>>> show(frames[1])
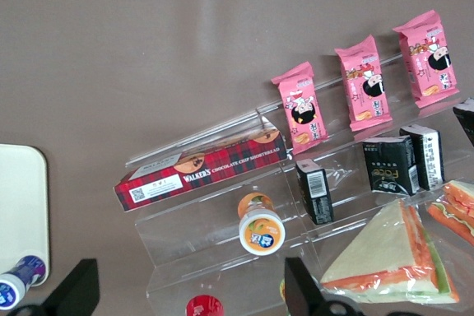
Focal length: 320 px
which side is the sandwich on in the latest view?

right

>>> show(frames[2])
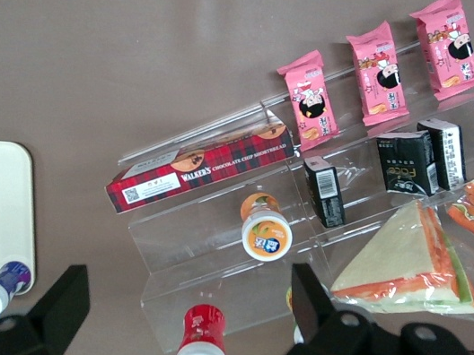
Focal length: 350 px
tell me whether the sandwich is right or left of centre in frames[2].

right

